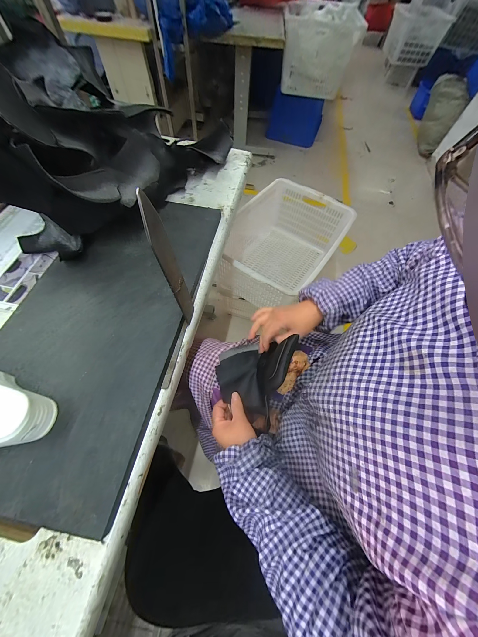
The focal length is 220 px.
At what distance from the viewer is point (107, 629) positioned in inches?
27.75

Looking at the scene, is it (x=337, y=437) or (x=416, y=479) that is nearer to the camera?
(x=416, y=479)

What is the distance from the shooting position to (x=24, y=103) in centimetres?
31.1

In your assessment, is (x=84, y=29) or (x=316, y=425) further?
(x=84, y=29)

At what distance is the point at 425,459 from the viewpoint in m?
0.160

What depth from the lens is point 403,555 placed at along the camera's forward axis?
154 millimetres

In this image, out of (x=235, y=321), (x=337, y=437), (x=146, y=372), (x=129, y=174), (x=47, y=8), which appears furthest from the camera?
(x=235, y=321)

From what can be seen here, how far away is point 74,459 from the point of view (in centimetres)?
28.3

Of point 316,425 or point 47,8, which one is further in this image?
point 47,8

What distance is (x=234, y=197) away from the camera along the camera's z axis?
58.4cm

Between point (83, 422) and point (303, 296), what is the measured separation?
0.423 metres

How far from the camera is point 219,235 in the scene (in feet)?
1.681

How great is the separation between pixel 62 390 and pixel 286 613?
386 mm

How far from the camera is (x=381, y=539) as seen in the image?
0.561ft

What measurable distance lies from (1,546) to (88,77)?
86.1 centimetres

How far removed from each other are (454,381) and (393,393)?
45 millimetres

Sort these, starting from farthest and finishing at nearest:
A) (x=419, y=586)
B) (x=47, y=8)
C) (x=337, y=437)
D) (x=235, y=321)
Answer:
1. (x=235, y=321)
2. (x=47, y=8)
3. (x=337, y=437)
4. (x=419, y=586)

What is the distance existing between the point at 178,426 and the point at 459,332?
3.327ft

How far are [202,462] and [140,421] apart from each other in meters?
0.807

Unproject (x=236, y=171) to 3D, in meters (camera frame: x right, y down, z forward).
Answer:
(-0.007, -0.430, 0.640)

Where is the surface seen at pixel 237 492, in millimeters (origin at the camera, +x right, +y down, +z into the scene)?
(-2, 254, 319)

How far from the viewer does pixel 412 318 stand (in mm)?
236

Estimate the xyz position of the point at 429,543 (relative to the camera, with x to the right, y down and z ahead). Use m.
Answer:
(0.128, 0.151, 0.147)
